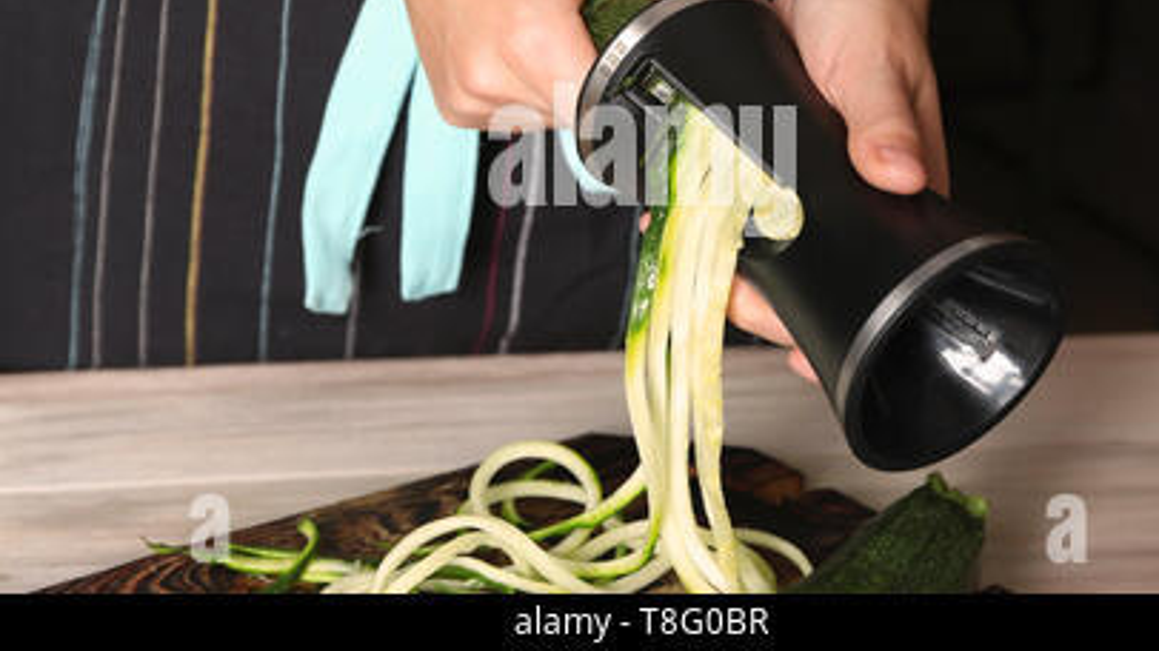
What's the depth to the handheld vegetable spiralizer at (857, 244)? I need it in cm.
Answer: 64.4 cm
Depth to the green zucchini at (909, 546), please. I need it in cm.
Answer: 71.1 cm
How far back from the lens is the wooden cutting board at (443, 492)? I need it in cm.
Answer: 78.2 cm
